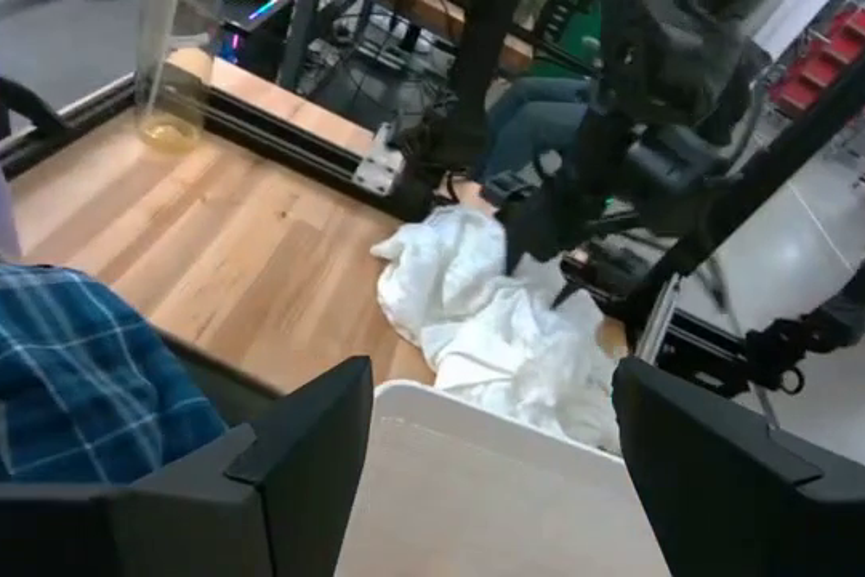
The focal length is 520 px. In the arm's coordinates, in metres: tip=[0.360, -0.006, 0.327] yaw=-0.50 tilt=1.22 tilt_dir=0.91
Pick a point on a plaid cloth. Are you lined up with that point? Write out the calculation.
Plaid cloth: at (45, 377)
Going straight down, the gripper lands: below the image
Gap right in the image ≈ -0.114 m
Gap up in the image ≈ 0.040 m
Image right, in the arm's axes = (cos(yaw), sin(yaw)) = (cos(-0.50), sin(-0.50)) = (0.878, -0.479)
Image up, in the arm's axes = (-sin(yaw), cos(yaw)) = (0.479, 0.878)
Move = gap right × image right + gap up × image up = -0.114 × (0.878, -0.479) + 0.040 × (0.479, 0.878) = (-0.081, 0.090) m
Target = tip + move = (0.360, -0.006) + (-0.081, 0.090) = (0.279, 0.084) m
Distance to move = √((-0.081)² + 0.090²) = 0.121 m
Lined up (within 0.02 m)? 0.121 ≥ 0.02, so no
